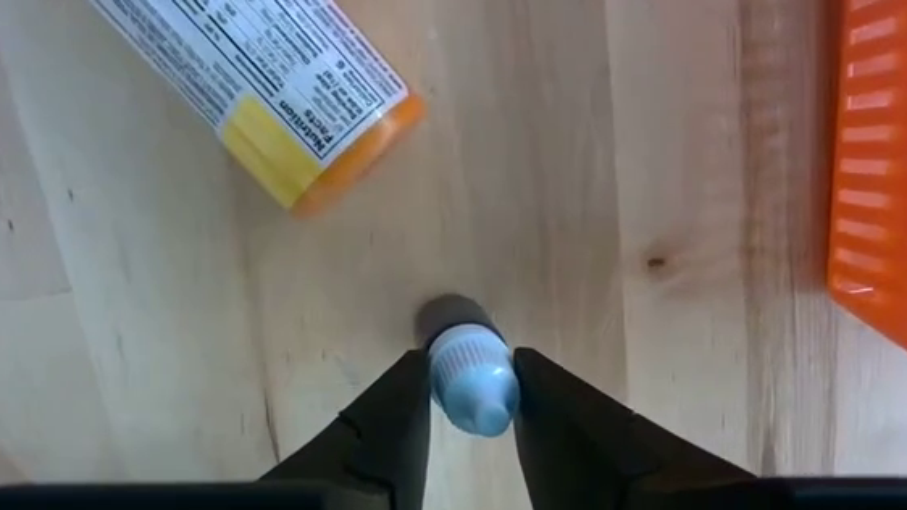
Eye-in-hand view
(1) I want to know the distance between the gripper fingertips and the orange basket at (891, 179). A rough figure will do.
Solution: 4 in
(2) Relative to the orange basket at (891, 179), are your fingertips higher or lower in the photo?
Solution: lower
